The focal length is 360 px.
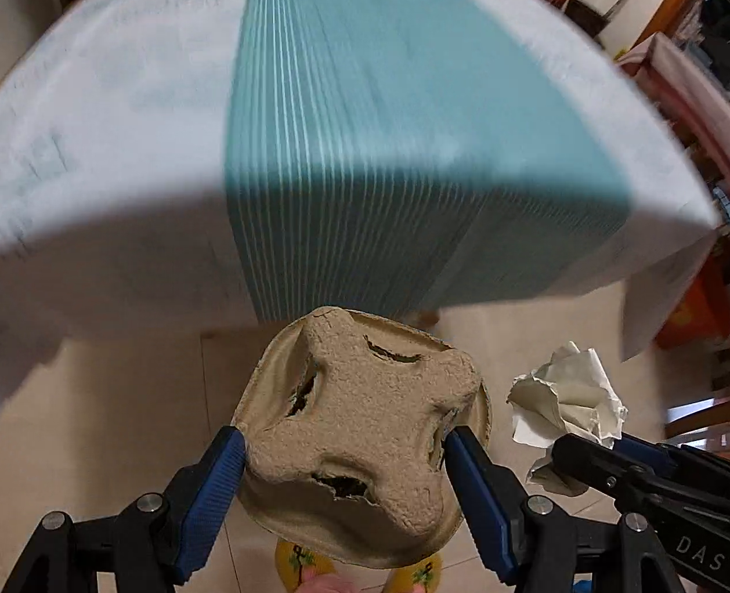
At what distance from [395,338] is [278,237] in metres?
0.07

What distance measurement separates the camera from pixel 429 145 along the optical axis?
145mm

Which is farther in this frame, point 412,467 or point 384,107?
point 384,107

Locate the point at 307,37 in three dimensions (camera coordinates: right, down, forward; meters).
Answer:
(-0.031, -0.160, 0.174)

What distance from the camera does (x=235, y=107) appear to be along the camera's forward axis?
139 millimetres

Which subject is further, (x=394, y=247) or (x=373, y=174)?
(x=394, y=247)

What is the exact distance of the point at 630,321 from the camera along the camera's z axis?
346 millimetres

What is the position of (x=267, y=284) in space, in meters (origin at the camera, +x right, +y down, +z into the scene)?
(-0.050, -0.007, 0.181)

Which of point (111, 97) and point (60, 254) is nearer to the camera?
point (60, 254)

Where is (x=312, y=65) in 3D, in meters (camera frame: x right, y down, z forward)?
(-0.025, -0.124, 0.160)

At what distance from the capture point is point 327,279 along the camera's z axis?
190mm

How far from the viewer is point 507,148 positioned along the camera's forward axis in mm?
156

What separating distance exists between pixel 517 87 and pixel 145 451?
83.9 cm

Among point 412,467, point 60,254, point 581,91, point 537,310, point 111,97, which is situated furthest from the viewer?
point 537,310

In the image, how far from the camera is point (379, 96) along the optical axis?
0.15m

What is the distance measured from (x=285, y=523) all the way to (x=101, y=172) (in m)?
0.16

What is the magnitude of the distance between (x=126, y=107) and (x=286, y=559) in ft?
2.41

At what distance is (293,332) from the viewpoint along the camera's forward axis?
0.413 ft

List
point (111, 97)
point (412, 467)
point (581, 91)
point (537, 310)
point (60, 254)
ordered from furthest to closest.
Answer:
point (537, 310) → point (581, 91) → point (111, 97) → point (60, 254) → point (412, 467)

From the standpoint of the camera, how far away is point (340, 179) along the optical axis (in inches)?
5.26

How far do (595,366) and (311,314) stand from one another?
0.14 m

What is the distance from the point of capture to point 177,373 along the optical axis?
68.3cm

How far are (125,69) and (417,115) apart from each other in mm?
177
